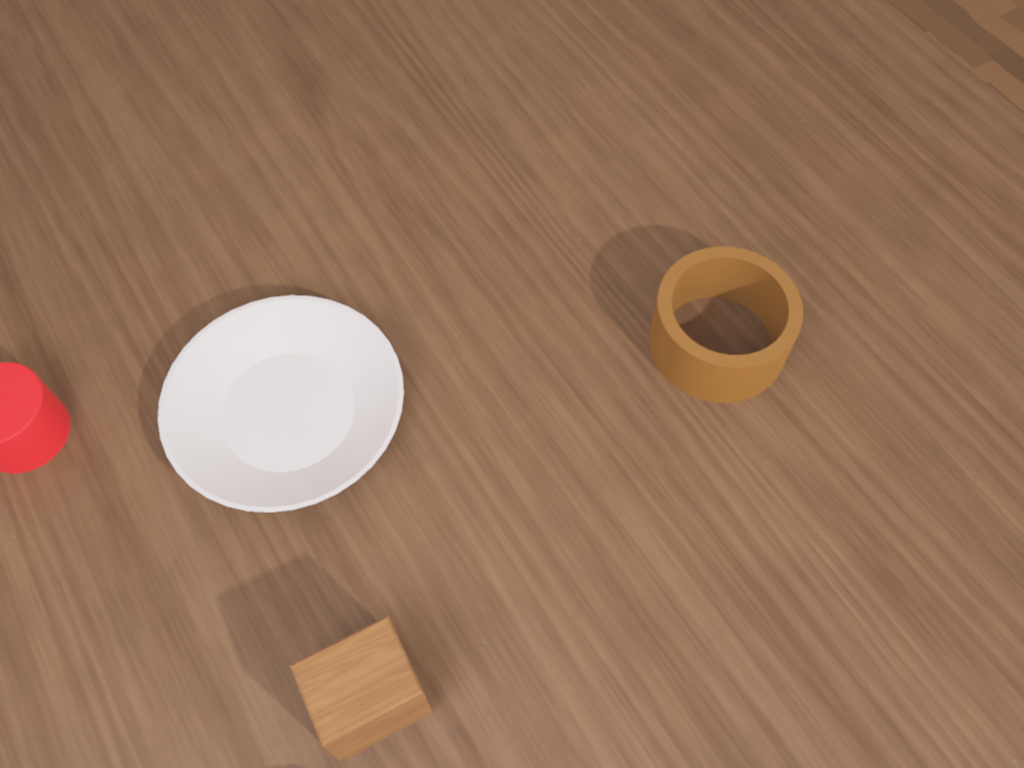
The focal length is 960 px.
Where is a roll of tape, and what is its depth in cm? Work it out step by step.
Location: (743, 288)
Edges: (687, 393), (757, 253)
Apparent size = sqrt((757 - 687)^2 + (393 - 253)^2) = 157 px
Actual size: about 10.5 cm
Depth = focal length * actual size / apparent size = 960 * 10.5 / 157 = 64.2 cm
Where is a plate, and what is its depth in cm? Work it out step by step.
Location: (280, 403)
Edges: (169, 459), (391, 348)
Apparent size = sqrt((391 - 169)^2 + (459 - 348)^2) = 248 px
Actual size: about 15.8 cm
Depth = focal length * actual size / apparent size = 960 * 15.8 / 248 = 61.2 cm
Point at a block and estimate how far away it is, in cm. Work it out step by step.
Location: (360, 690)
Edges: (310, 715), (410, 665)
Apparent size = sqrt((410 - 310)^2 + (715 - 665)^2) = 112 px
Actual size: about 5.6 cm
Depth = focal length * actual size / apparent size = 960 * 5.6 / 112 = 48.0 cm
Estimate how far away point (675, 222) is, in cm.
71.7
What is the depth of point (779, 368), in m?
0.634
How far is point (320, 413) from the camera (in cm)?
63.8
